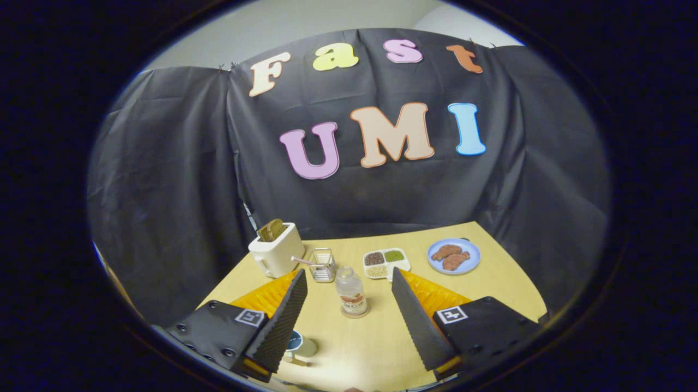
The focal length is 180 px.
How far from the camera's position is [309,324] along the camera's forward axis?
367mm

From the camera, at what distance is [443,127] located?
681 millimetres

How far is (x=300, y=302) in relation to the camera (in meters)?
0.11

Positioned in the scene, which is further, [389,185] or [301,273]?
[389,185]

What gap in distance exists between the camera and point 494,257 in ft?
1.54

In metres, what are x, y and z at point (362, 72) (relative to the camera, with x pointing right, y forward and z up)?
(0.043, 0.625, 0.714)

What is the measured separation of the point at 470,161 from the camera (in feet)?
2.32

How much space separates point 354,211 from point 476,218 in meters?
0.66

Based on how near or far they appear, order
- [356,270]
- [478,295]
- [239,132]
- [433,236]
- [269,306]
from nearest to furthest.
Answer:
[269,306]
[478,295]
[356,270]
[433,236]
[239,132]

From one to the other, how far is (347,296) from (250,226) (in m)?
0.93

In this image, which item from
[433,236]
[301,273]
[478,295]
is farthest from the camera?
[433,236]

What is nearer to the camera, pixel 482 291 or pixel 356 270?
pixel 482 291

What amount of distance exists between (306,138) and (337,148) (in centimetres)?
17.7

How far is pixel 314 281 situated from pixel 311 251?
208mm

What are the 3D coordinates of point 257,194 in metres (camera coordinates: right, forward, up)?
(-0.589, 0.984, 0.062)

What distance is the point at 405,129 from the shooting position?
719 millimetres

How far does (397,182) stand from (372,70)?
654mm

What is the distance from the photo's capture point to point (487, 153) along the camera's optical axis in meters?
0.66

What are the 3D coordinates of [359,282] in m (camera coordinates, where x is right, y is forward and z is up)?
(0.012, 0.349, -0.195)

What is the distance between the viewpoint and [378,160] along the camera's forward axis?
79.6cm

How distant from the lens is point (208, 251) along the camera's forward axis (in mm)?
705

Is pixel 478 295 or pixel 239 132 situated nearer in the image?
pixel 478 295

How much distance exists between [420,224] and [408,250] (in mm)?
276
